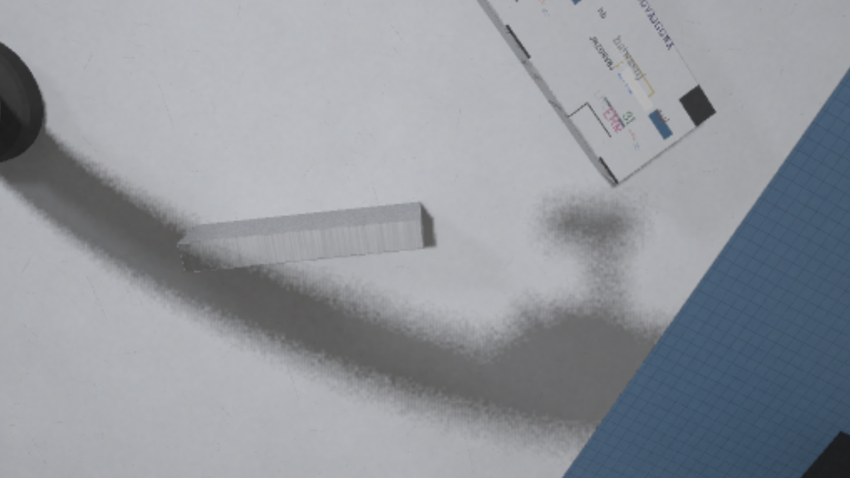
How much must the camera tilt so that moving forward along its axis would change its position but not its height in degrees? About 72 deg.
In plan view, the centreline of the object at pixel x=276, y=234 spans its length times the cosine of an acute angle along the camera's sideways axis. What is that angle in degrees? About 6 deg.
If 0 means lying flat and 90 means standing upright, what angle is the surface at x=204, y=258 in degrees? About 0 deg.
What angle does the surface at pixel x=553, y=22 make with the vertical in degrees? About 90 deg.
